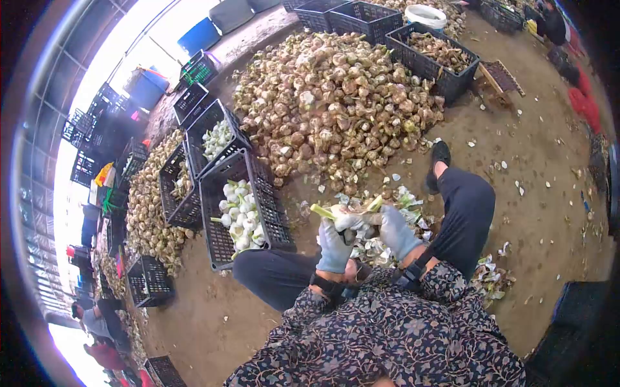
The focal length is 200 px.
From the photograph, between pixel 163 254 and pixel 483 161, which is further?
pixel 163 254

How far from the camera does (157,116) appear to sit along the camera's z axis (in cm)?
166.3

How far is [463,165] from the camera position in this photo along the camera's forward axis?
2.308ft

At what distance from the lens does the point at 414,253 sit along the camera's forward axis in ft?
1.140

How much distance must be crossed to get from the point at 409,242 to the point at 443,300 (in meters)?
0.142

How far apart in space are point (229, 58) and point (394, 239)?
195.0 cm

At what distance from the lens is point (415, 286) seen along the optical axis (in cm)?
34.5

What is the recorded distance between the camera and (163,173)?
992mm

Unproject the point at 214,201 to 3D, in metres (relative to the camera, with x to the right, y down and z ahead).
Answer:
(-0.495, 0.050, 0.849)

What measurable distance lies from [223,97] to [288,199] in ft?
3.418

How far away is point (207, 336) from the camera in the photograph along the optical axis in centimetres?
80.1

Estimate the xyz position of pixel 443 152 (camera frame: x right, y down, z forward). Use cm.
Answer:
(49.6, -15.2, 67.3)

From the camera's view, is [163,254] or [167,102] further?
[167,102]

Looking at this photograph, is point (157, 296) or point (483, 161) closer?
point (483, 161)

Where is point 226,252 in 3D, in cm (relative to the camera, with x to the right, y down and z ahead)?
(-40.5, 26.7, 76.9)

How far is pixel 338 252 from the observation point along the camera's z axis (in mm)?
399

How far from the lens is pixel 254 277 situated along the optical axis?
1.667 ft

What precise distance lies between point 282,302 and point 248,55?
71.00 inches

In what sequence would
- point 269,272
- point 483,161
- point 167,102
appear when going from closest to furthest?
1. point 269,272
2. point 483,161
3. point 167,102

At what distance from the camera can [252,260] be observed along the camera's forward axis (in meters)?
0.512

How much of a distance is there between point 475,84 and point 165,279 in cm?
224.7

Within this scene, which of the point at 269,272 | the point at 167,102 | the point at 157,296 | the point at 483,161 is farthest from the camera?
the point at 167,102

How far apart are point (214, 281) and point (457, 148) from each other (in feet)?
4.640
